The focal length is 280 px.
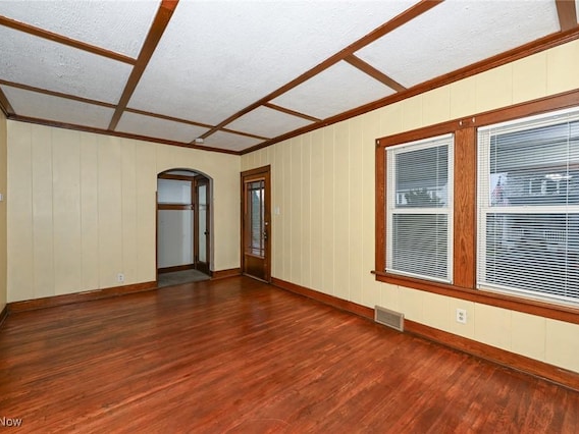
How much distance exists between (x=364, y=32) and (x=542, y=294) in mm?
2534

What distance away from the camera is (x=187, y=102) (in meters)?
3.32

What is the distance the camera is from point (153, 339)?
3.00 m

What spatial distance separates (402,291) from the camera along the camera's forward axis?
10.5 ft

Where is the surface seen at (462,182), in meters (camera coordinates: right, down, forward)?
(1.69, -0.33, 2.72)

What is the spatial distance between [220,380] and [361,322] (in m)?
1.85

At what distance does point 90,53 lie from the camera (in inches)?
90.5

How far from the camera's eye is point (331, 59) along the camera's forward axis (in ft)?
7.88

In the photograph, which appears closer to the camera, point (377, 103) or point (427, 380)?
point (427, 380)

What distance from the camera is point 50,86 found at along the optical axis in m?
2.90

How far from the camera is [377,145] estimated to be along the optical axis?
11.2 feet

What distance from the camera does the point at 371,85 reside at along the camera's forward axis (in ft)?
9.52

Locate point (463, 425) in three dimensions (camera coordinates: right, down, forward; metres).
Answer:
(1.11, 1.34, 1.79)

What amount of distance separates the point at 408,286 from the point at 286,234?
7.48 feet

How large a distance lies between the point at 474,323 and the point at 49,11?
13.5 feet

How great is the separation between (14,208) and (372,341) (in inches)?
194

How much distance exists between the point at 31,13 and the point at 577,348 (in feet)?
14.8

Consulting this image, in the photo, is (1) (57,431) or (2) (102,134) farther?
(2) (102,134)

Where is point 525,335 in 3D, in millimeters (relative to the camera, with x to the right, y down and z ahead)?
(1983, 998, 2335)

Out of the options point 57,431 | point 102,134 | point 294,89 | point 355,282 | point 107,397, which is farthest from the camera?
point 102,134

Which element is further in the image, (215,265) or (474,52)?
(215,265)

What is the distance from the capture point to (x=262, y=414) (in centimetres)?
189

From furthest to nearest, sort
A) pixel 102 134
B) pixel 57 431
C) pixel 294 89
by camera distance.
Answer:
pixel 102 134 > pixel 294 89 > pixel 57 431
